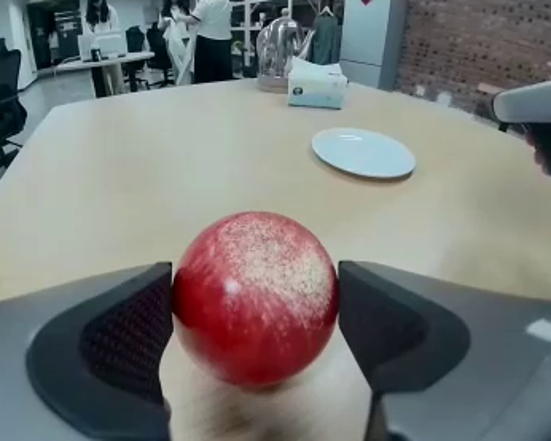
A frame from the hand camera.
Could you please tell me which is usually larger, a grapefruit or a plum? A grapefruit
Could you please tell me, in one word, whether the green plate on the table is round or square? White
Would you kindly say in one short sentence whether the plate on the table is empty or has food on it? The plate is empty.
Is it the apple at pixel (x=257, y=296) or the surface at (x=218, y=174) that's farther from the camera? Format: JSON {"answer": "surface at (x=218, y=174)"}
what is distance between the apple at pixel (x=257, y=296) and the surface at (x=126, y=59)
(in inches) No need to be exact. Format: JSON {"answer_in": 91}
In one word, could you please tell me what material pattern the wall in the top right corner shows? Brick
